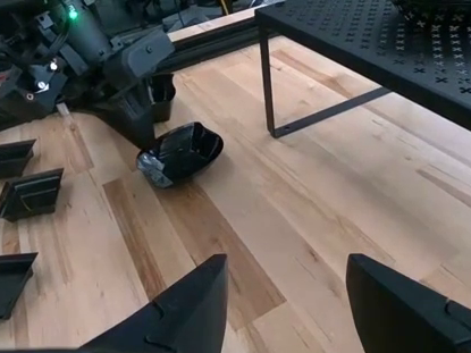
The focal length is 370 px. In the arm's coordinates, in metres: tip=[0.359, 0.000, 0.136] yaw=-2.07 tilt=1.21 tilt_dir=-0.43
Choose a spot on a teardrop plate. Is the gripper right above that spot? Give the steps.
Teardrop plate: pixel (185, 150)
Going straight down, the gripper lands: below the picture
Error right in the picture ~ -0.105 m
Error up in the picture ~ 0.245 m
Picture right, in the arm's axes = (cos(yaw), sin(yaw)) = (cos(-2.07), sin(-2.07)) = (-0.479, -0.878)
Picture up, in the arm's axes = (-sin(yaw), cos(yaw)) = (0.878, -0.479)
Move = error right * picture right + error up * picture up = -0.105 * (-0.479, -0.878) + 0.245 * (0.878, -0.479) = (0.265, -0.025) m
New position = tip + move = (0.359, 0.000) + (0.265, -0.025) = (0.624, -0.025) m
Distance to move = sqrt(0.265**2 + (-0.025)**2) = 0.266 m
Lined up (within 0.02 m)? 0.266 >= 0.02, so no
